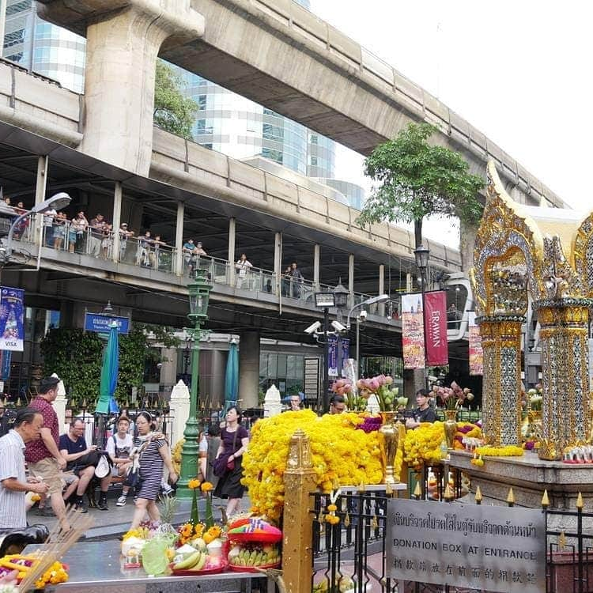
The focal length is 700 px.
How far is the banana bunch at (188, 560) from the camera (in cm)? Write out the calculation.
Edges: (174, 564), (202, 556)
Real span ~ 26.3 cm
Apparent span = sqrt((202 - 174)**2 + (564 - 556)**2) = 29 px
Depth = focal length * real span / apparent span = 700 * 26.3 / 29 = 634.8 cm
